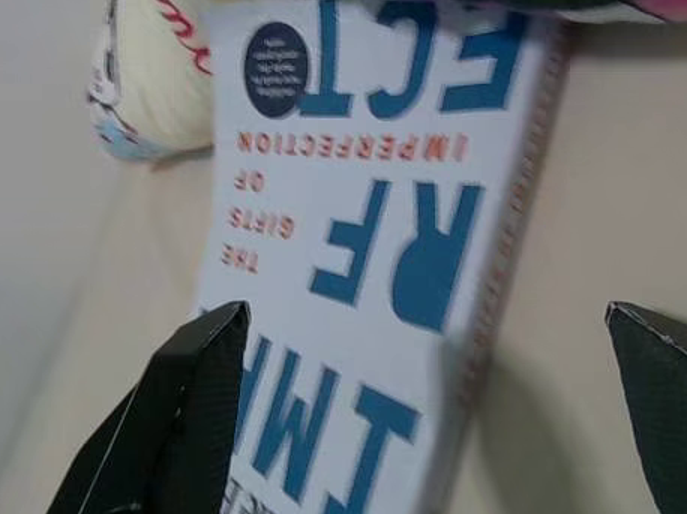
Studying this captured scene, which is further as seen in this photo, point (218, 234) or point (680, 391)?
point (218, 234)

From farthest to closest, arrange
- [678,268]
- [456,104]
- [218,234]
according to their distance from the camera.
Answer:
[218,234] > [456,104] > [678,268]

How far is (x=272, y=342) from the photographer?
183 mm

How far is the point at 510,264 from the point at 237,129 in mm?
123

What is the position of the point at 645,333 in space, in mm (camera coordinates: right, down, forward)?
(46, 12, 91)

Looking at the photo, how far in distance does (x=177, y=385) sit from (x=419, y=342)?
7.3 cm

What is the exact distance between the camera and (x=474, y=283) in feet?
0.44

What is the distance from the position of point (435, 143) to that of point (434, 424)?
0.218ft

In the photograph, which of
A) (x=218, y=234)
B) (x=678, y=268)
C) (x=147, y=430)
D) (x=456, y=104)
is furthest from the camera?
(x=218, y=234)

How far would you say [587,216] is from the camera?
120 mm

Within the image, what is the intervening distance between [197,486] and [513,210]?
8.6cm

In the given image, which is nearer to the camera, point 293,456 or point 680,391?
point 680,391

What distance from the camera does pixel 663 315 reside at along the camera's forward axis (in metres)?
0.10

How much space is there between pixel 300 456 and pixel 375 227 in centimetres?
6.4

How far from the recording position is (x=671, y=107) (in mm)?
111

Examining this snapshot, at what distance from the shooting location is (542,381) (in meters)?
0.12

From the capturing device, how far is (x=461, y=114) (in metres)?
0.14

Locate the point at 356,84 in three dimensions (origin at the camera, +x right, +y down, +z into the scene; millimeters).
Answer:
(4, -49, 171)

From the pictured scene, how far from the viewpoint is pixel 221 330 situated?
0.10 meters

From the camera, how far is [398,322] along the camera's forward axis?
14.8 cm

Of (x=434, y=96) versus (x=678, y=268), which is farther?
(x=434, y=96)

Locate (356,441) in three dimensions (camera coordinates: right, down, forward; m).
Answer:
(0.003, 0.045, 0.150)

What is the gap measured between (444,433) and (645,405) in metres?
0.05
